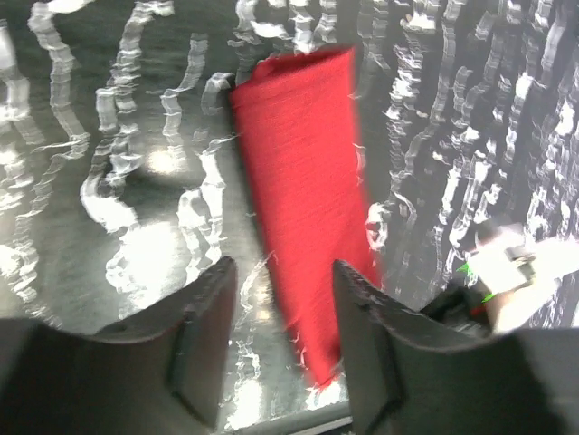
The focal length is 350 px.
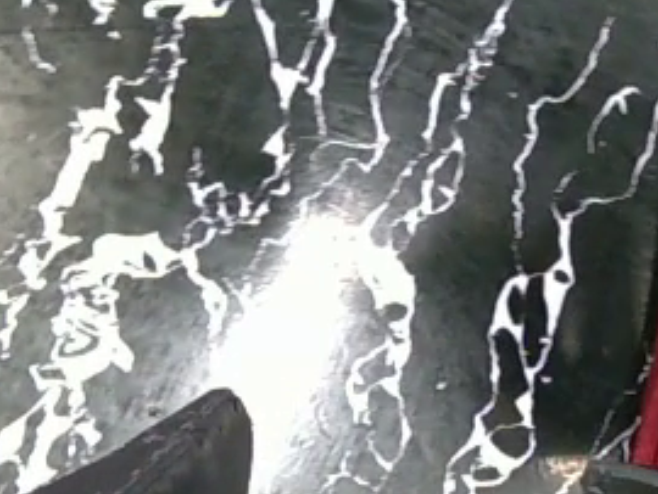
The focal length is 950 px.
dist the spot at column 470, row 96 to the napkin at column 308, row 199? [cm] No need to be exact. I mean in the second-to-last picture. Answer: 22 cm.
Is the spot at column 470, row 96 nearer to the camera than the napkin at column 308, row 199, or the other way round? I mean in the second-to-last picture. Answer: The napkin at column 308, row 199.
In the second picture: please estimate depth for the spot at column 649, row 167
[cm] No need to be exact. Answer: 33 cm.
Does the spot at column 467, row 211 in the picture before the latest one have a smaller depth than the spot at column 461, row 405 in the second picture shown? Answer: No.
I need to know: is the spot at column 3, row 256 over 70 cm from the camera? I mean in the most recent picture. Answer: No.
